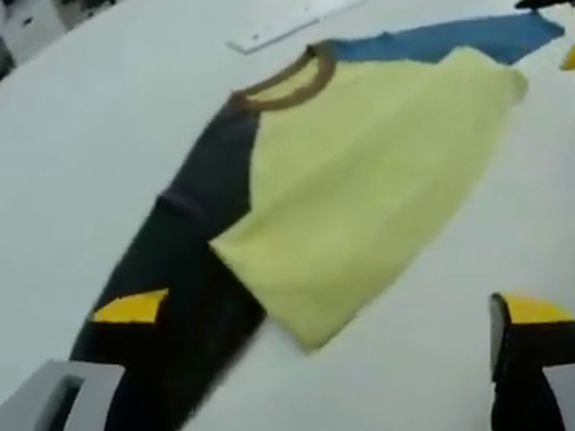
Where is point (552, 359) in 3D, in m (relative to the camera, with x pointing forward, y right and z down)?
(0.061, 0.068, 0.044)

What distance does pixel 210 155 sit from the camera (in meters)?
0.307

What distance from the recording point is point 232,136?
0.315 meters

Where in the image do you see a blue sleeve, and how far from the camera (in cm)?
(442, 42), 36.2 cm

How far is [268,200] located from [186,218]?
0.073 meters

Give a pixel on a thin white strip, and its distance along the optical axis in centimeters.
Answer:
(294, 23), 43.4 centimeters

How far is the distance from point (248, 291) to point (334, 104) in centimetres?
20.4

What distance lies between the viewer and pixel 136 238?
27.1 cm

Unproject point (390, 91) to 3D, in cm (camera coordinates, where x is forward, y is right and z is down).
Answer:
(31.9, 10.8, -13.0)

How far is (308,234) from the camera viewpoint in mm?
247

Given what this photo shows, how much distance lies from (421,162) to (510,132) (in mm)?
115

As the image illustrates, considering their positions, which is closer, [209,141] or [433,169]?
[433,169]

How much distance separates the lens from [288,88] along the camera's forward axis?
1.129 ft

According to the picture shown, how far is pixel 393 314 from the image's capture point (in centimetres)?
20.8

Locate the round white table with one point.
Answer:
(6, 198)

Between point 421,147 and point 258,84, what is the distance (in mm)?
199

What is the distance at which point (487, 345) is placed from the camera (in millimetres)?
181

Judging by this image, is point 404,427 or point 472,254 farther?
point 472,254

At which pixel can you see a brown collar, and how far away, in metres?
(285, 82), 0.352 metres

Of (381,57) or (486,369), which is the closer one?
(486,369)

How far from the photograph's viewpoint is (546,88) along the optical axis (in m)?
0.294

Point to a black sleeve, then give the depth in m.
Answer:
[187,260], 0.251 m
